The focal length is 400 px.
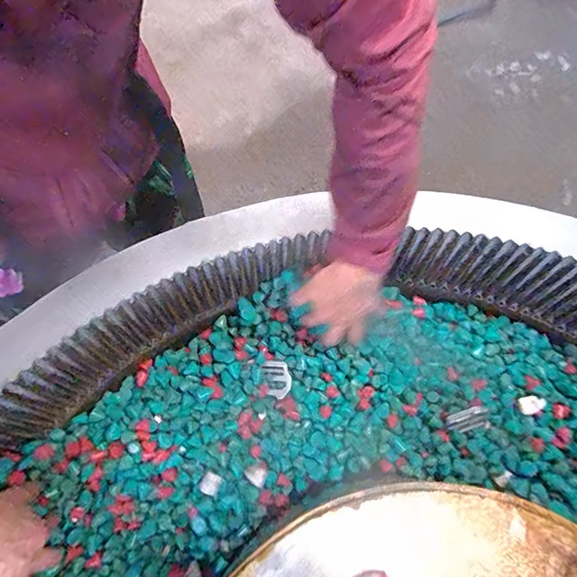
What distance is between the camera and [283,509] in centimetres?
52.3

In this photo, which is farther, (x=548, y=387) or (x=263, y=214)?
(x=548, y=387)

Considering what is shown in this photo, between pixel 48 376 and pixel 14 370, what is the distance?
0.132 feet

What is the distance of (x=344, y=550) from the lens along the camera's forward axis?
31.3 centimetres

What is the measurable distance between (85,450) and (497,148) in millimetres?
1923

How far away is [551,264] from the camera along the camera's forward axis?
46.9 cm

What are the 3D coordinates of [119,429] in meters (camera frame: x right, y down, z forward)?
(-0.207, 0.173, 0.495)

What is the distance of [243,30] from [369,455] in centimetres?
194.4

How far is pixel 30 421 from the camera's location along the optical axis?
44.3cm

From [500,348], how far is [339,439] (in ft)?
0.82

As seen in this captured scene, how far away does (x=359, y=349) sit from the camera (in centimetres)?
54.6

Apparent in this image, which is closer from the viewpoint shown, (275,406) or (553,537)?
(553,537)

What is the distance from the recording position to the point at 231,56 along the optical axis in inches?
71.29

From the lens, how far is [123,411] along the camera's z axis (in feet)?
1.65

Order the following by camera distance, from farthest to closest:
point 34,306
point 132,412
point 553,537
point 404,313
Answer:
point 404,313
point 132,412
point 34,306
point 553,537

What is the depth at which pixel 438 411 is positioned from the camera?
20.92 inches

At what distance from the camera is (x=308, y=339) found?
562 millimetres

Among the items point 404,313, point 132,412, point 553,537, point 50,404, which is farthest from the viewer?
point 404,313

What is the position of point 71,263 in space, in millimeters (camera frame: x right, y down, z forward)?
(-259, -29, 483)

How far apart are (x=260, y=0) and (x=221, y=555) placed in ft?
7.04

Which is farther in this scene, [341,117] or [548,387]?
[548,387]

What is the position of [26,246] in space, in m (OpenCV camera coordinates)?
(-0.280, -0.045, 0.432)

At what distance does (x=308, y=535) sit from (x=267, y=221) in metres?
0.31
